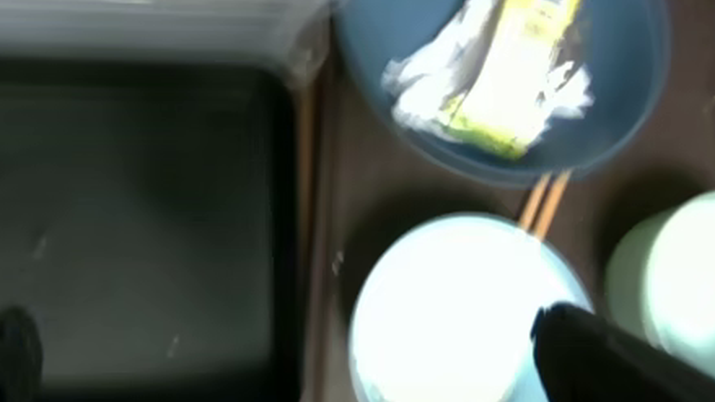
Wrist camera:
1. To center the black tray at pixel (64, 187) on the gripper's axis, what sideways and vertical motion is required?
4.7 inches to the left / 3.0 inches down.
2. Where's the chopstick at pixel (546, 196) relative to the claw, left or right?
Right.
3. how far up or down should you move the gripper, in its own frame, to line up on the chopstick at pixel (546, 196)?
4.0 inches down.
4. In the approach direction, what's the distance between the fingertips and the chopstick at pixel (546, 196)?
8.4 inches forward.
